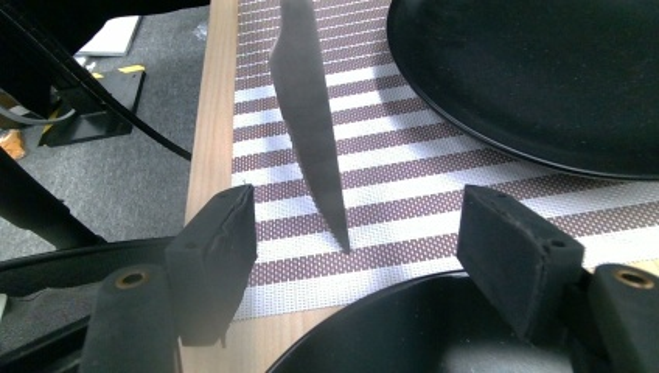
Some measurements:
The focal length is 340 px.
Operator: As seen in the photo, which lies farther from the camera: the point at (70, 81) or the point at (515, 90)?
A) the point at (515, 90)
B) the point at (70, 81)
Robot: B)
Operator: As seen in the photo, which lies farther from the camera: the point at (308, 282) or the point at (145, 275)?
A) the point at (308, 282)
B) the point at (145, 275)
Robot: A)
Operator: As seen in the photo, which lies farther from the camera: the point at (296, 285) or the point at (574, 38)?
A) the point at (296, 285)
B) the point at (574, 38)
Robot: B)
